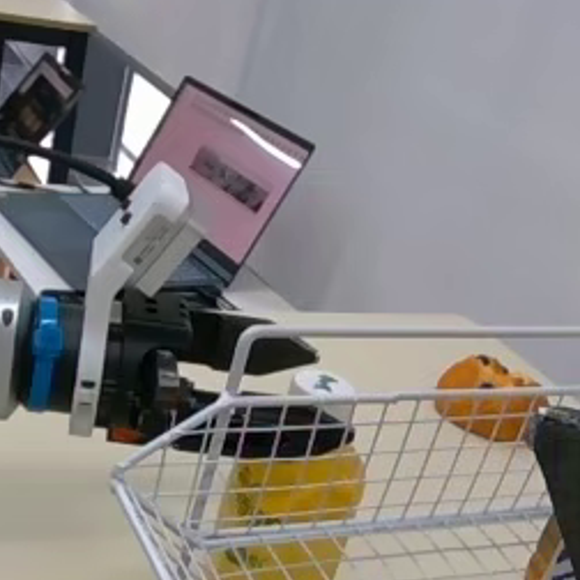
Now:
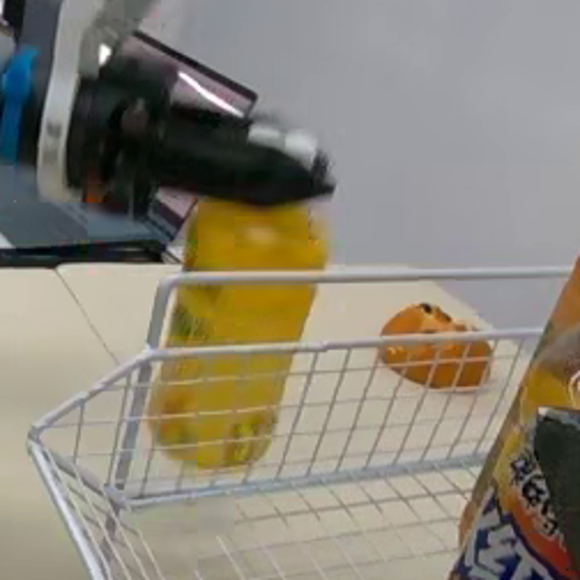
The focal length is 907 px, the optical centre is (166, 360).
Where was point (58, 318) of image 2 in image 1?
hidden
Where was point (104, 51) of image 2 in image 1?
moved
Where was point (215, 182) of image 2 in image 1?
moved
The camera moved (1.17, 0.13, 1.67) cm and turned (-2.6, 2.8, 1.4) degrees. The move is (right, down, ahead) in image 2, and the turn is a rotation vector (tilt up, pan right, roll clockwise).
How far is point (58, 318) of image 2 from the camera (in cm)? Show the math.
Same point in image 1: hidden, so can't triangulate
Depth by eye ~ 70.7 cm
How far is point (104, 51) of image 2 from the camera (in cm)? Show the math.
Same point in image 1: it moved, so can't triangulate
Depth by eye ~ 35.2 cm
